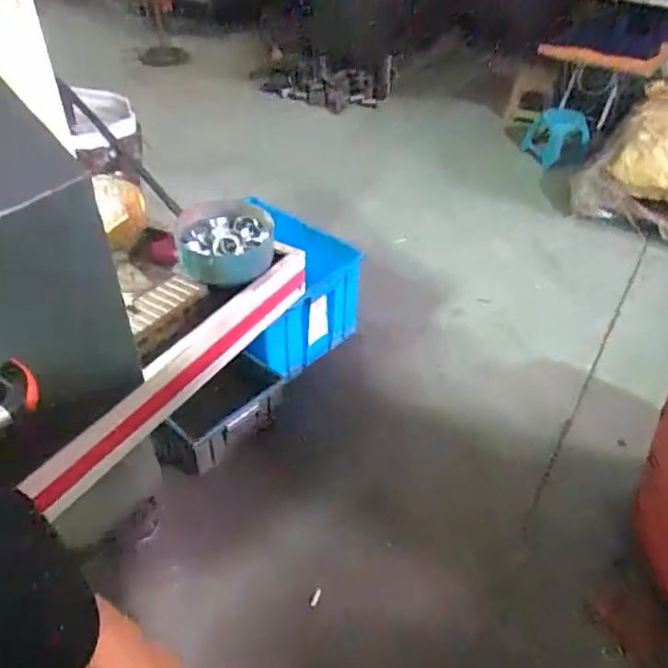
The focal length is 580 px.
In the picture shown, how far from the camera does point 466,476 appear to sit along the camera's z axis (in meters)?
1.785

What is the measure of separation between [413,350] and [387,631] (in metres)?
0.959

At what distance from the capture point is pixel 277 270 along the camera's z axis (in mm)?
1138

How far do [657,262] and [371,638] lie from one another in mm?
1855

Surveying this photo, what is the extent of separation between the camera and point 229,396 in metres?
2.015

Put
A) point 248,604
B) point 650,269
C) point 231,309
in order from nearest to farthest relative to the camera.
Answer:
point 231,309 < point 248,604 < point 650,269

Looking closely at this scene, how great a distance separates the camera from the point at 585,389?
1936mm

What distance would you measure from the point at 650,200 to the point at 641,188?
7.8cm

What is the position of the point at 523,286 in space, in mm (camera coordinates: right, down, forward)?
(730, -183, 2225)

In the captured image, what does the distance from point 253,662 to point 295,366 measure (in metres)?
0.887

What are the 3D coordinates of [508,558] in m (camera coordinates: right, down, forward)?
(0.481, 0.621, 1.590)

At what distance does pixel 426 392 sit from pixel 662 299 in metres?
1.167

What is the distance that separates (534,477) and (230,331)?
1.120m

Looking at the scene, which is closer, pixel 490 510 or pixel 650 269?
pixel 490 510

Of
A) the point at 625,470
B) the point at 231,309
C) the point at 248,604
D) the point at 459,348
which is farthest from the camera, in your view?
the point at 459,348

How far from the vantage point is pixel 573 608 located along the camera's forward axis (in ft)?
4.724

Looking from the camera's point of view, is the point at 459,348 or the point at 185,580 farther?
the point at 459,348

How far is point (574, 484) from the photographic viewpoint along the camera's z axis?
5.561ft

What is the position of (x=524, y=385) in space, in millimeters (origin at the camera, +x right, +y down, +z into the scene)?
(654, 178, 1974)

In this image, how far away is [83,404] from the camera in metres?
0.836

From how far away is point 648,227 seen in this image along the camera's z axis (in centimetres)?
229.5

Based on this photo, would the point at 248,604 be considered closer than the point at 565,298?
Yes

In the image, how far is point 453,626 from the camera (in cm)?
147.3
